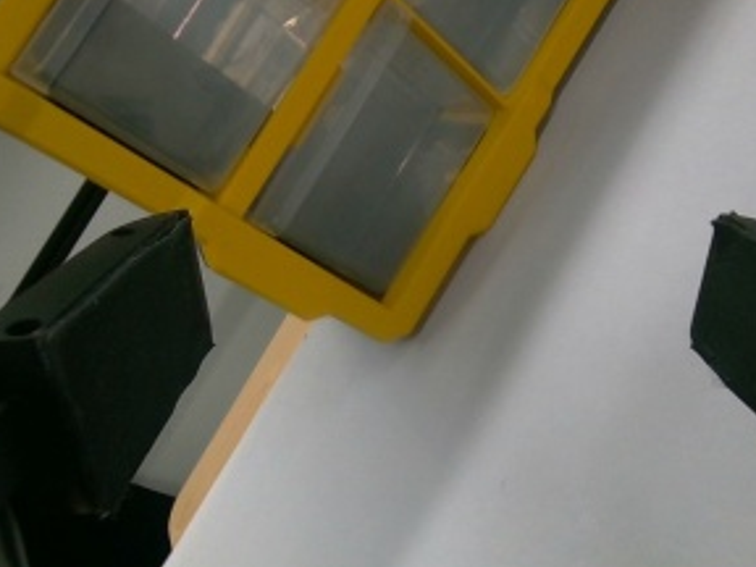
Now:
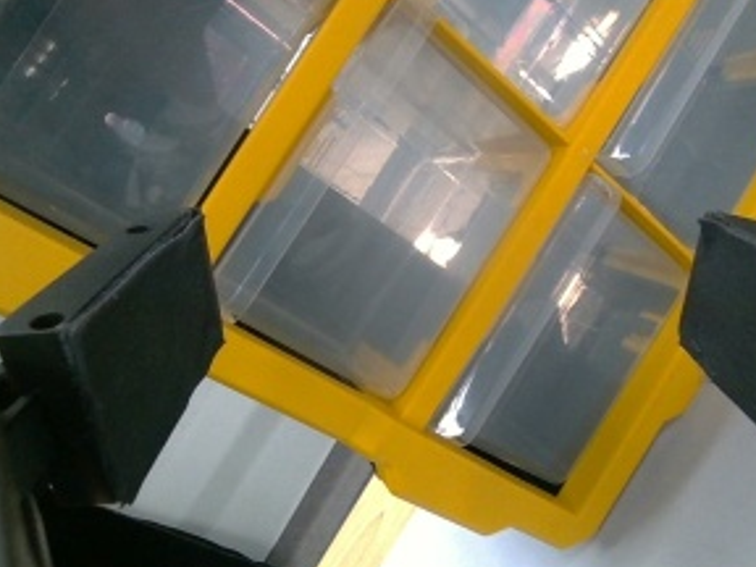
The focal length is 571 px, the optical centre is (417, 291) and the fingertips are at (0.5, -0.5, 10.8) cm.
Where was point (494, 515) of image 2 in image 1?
[312, 302]
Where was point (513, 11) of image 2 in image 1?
out of view
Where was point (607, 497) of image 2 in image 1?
[420, 299]
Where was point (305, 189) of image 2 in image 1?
out of view
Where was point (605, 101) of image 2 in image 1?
out of view
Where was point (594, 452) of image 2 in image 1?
[409, 265]
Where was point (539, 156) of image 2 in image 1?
out of view
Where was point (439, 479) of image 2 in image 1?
[255, 260]
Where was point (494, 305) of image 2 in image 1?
[300, 111]
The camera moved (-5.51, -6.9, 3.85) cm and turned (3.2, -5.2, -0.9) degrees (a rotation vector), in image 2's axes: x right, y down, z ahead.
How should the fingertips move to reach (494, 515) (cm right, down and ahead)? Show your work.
In image 1: (312, 302)
Lens distortion: small
Corrected for the turn = (312, 302) rotated by (-3.2, 5.2, 0.9) degrees = (364, 332)
Disparity in y = 332 - 515 = -183 px
Pixels from centre = 332 - 291 = 41 px
Depth = (focal length · move down - pixels from centre · move ahead) / disparity = (571 · (-6.9) - 41 · 3.85) / (-183) = (-3939.9 - 157.85) / (-183) = -4097.75 / (-183) = 22.4 cm
Right of the camera = (x - centre x) · depth / focal length = (494 - 417) · 22.4 / 571 = 3.0 cm
Down from the camera = (y - centre y) · depth / focal length = (515 - 291) · 22.4 / 571 = 8.8 cm
From the fingertips = (right, down, depth) - fingertips = (3.0, 8.8, 22.4) - (0.5, -0.5, 10.8) = (2.5, 9.3, 11.6) cm
Between the fingers? no
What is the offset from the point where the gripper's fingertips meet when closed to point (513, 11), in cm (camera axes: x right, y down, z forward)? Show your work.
In image 1: out of view, so can't triangulate
Depth ≈ 19.9 cm
Right of the camera = (x - centre x) · depth / focal length = (513 - 417) · 19.9 / 571 = 3.3 cm
Down from the camera = (y - centre y) · depth / focal length = (11 - 291) · 19.9 / 571 = -9.8 cm
From the fingertips = (right, down, depth) - fingertips = (3.3, -9.8, 19.9) - (0.5, -0.5, 10.8) = (2.8, -9.3, 9.1) cm
Between the fingers? no
